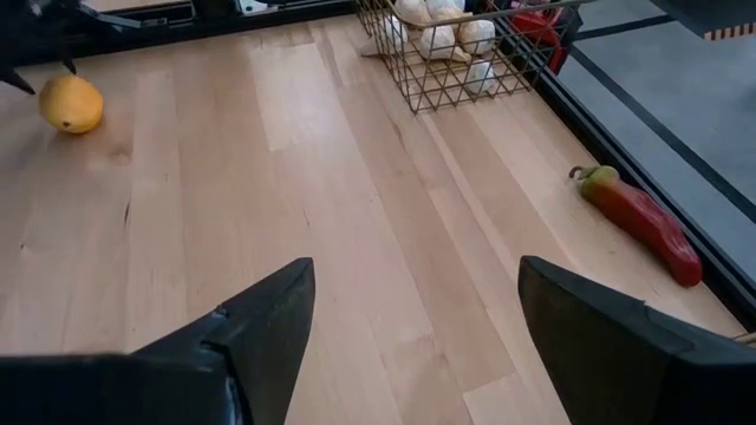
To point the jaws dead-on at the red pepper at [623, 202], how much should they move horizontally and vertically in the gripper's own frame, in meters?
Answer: 0.213 m to the right; 0.059 m down.
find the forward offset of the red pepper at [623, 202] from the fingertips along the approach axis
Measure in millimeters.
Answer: 235 mm.
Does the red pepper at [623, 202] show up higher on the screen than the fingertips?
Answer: Yes.
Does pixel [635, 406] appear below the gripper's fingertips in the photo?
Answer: Yes.
